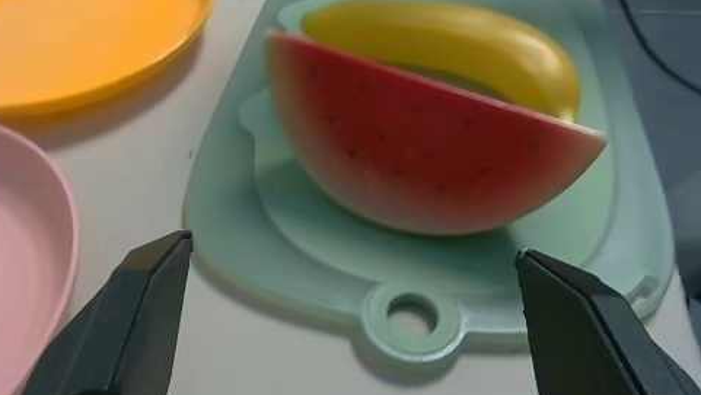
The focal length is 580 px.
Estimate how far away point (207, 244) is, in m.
0.24
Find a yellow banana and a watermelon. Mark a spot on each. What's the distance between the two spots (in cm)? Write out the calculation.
Yellow banana: at (472, 42), depth ≈ 30.7 cm
Watermelon: at (420, 155), depth ≈ 21.2 cm
Offset in the image plane ≈ 8.7 cm
Depth offset = 30.7 - 21.2 = 9.5 cm
Distance = √(offset in the image plane² + depth offset²) = √(8.7² + 9.5²) = 12.9 cm
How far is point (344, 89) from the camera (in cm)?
21.2
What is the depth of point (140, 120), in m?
0.30
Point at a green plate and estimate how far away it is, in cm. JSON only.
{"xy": [271, 236], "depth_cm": 24.0}
